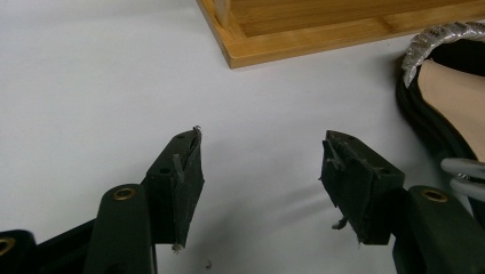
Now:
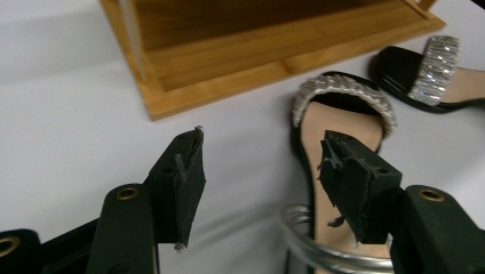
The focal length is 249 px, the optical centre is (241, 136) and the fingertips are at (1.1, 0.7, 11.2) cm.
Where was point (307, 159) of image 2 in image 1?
[432, 122]
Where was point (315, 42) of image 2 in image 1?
[416, 3]
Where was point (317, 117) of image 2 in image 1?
[438, 75]
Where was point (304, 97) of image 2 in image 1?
[426, 46]
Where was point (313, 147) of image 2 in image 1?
[445, 110]
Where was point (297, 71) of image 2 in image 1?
[399, 30]
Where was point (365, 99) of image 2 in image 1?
out of view
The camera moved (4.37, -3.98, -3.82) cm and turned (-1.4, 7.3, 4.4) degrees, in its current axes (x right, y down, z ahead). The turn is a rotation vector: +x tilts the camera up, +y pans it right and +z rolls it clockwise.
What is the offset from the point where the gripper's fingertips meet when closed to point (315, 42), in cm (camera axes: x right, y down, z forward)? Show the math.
Match in image 1: (416, 3)
Lens distortion: small
With the camera's turn undone = (416, 3) rotated by (1.4, -7.3, -4.4) degrees = (364, -6)
Disparity in x = 364 − 315 = 49 px
Pixels from centre = 364 − 241 = 123 px
Depth = (focal length × move right − pixels from centre × move ahead) / disparity = (249 × 4.37 − 123 × (-3.82)) / 49 = (1088.13 − (-469.86)) / 49 = 1557.99 / 49 = 31.8 cm
Right of the camera = (x − centre x) × depth / focal length = (315 − 241) × 31.8 / 249 = 9.5 cm
Down from the camera = (y − centre y) × depth / focal length = (42 − 136) × 31.8 / 249 = -12.0 cm
From the fingertips = (right, down, depth) − fingertips = (9.5, -12.0, 31.8) − (1.1, 0.7, 11.2) = (8.4, -12.7, 20.6) cm
Would closing now pinch that exact spot? no
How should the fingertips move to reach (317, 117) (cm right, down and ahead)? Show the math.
Match in image 1: (438, 75)
Lens distortion: small
With the camera's turn undone = (438, 75) rotated by (1.4, -7.3, -4.4) degrees = (387, 61)
Disparity in x = 387 − 317 = 70 px
Pixels from centre = 387 − 241 = 146 px
Depth = (focal length × move right − pixels from centre × move ahead) / disparity = (249 × 4.37 − 146 × (-3.82)) / 70 = (1088.13 − (-557.72)) / 70 = 1645.85 / 70 = 23.5 cm
Right of the camera = (x − centre x) × depth / focal length = (317 − 241) × 23.5 / 249 = 7.2 cm
Down from the camera = (y − centre y) × depth / focal length = (117 − 136) × 23.5 / 249 = -1.8 cm
From the fingertips = (right, down, depth) − fingertips = (7.2, -1.8, 23.5) − (1.1, 0.7, 11.2) = (6.1, -2.5, 12.3) cm
Would closing now pinch that exact spot? no
